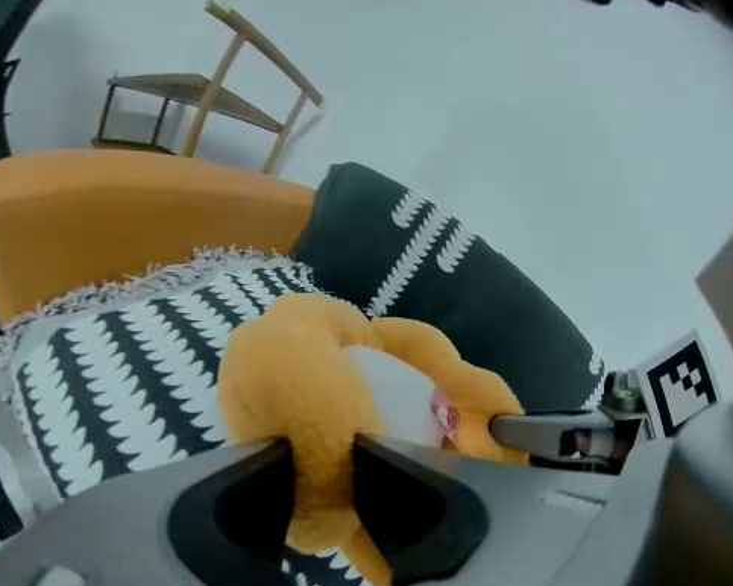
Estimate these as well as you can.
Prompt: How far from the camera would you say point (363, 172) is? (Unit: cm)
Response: The depth is 51.5 cm.

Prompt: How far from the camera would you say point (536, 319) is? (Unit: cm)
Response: The depth is 45.2 cm.

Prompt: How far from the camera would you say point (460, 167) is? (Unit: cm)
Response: The depth is 64.3 cm.

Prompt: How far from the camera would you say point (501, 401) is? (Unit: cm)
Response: The depth is 18.7 cm.

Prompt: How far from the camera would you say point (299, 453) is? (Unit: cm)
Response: The depth is 7.7 cm.

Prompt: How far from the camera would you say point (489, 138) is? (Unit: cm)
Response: The depth is 62.2 cm.

